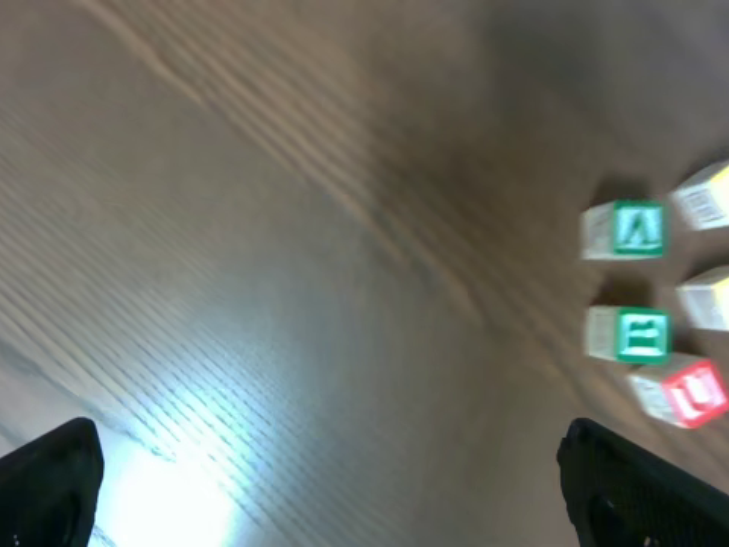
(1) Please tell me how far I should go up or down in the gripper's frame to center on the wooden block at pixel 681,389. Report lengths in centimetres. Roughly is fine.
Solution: Down by 11 cm
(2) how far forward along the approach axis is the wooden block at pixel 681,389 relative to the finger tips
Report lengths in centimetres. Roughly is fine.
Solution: 15 cm
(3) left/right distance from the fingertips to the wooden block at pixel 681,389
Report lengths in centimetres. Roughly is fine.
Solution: Right by 20 cm
